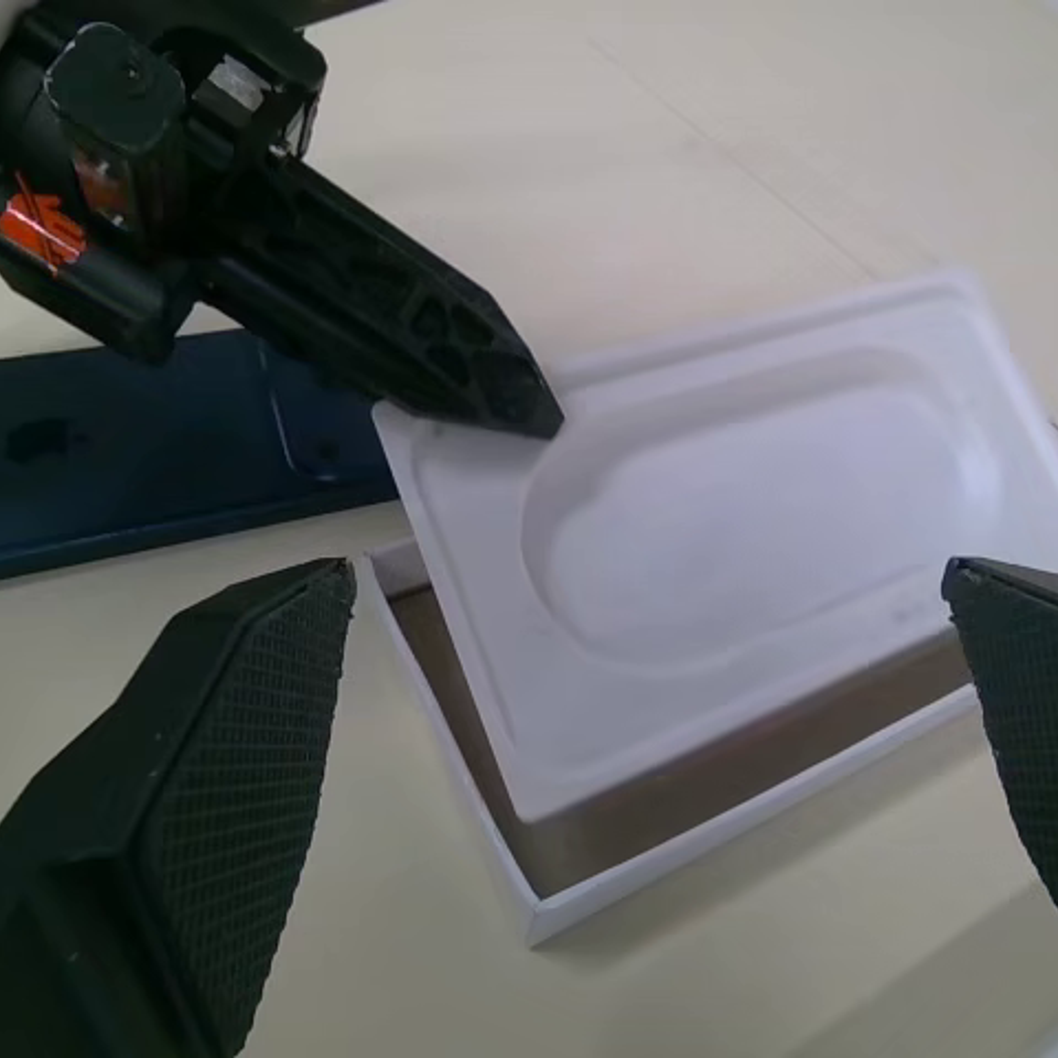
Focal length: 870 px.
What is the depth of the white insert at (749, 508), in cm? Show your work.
Physical span ≈ 8.0 cm
Endpoints: (687, 338), (815, 690)
Apparent span = √((815 − 687)² + (690 − 338)²) = 375 px
Depth = focal length × physical span / apparent span = 870 × 8.0 / 375 = 18.6 cm
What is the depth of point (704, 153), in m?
0.384
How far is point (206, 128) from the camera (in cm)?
13.7
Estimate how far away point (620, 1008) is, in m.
0.156
